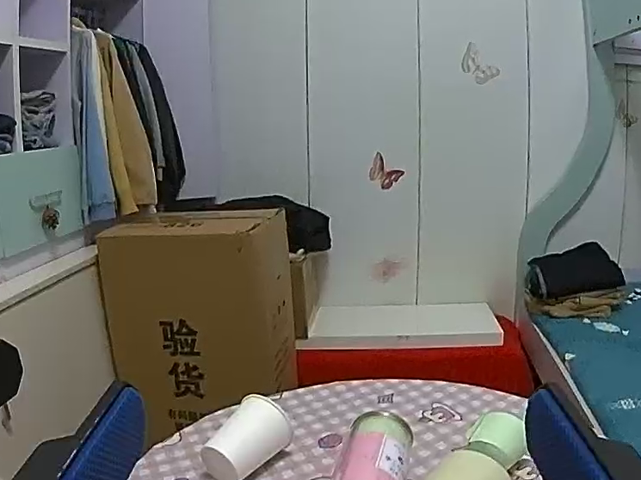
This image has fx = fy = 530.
Query: check: width of the white paper cup at column 247, row 447 < 4 centimetres?
Result: No
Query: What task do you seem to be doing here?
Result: It looks like I'm about to pick up or arrange items on a round table, though I'm not holding anything yet.
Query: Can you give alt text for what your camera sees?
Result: A robot gripper's view of a checked tablecloth with a white cup, a pink and green can and pale green items, in a bedroom with a large cardboard box and butterfly-decorated walls.
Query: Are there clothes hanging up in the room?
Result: Yes, on the left.
Query: What distance separates the white paper cup at column 247, row 447 from the camera? Answer in cm.
Result: 51 centimetres
